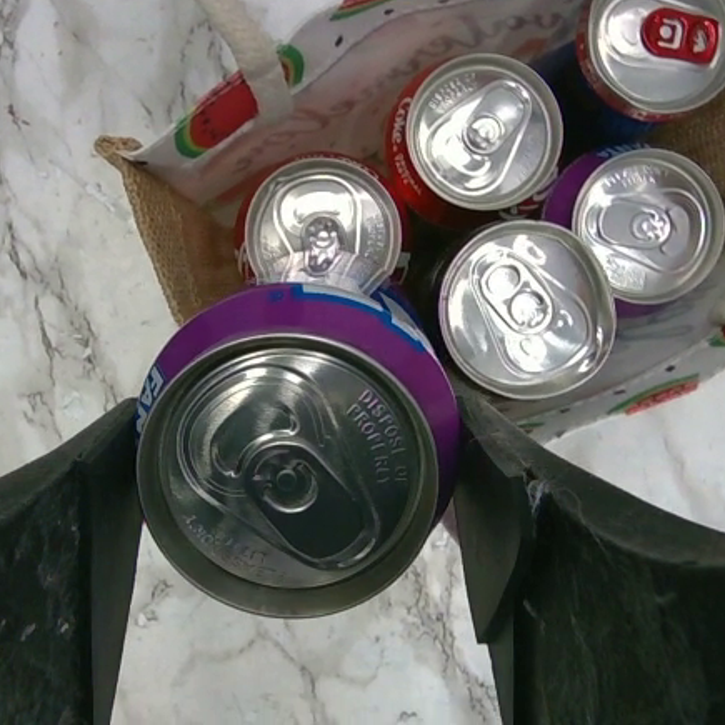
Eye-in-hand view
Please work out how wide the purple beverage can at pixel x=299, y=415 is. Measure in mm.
approximately 59 mm
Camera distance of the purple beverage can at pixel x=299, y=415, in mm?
approximately 115 mm
